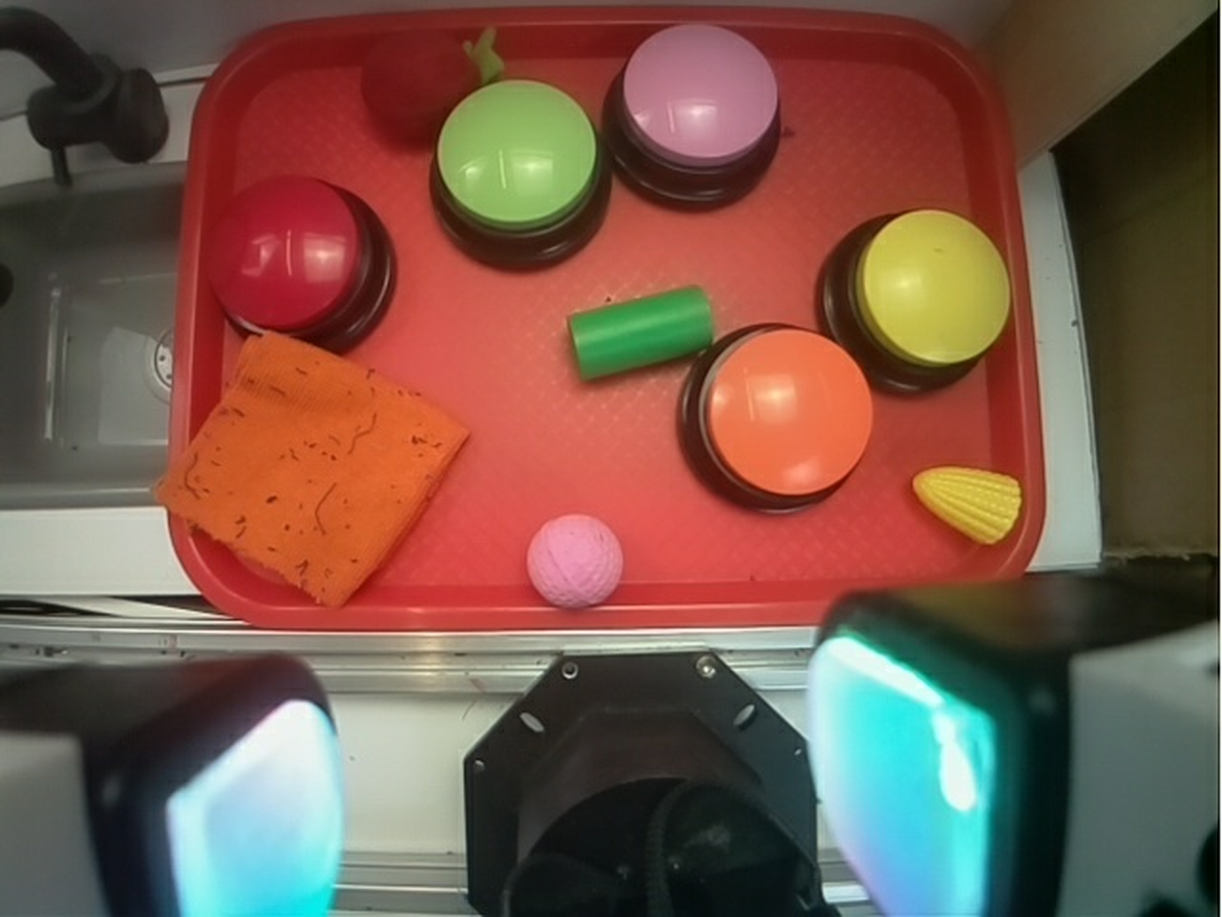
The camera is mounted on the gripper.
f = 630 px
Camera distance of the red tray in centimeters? 29.9 cm
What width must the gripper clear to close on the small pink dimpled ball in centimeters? 4.0 cm
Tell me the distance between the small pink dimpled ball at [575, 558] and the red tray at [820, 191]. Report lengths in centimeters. 21.2 cm
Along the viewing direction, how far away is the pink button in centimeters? 27.0 cm
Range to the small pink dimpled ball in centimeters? 25.2 cm
